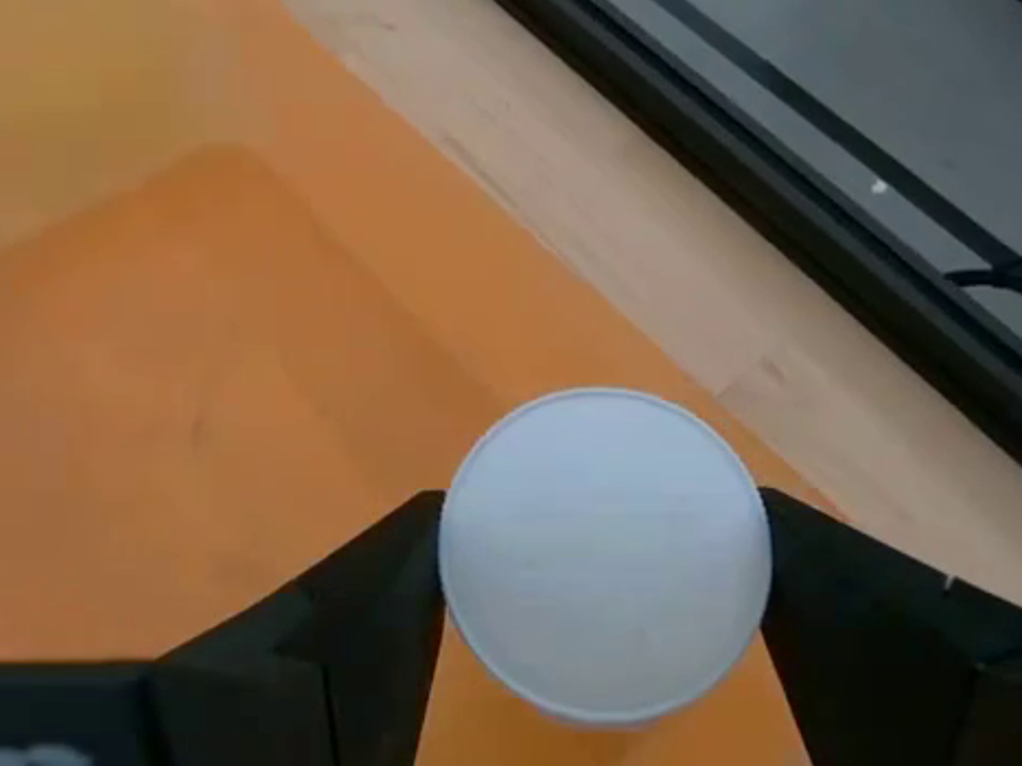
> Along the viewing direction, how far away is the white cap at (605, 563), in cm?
approx. 9.4 cm
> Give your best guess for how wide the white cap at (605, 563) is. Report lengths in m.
approx. 0.045 m
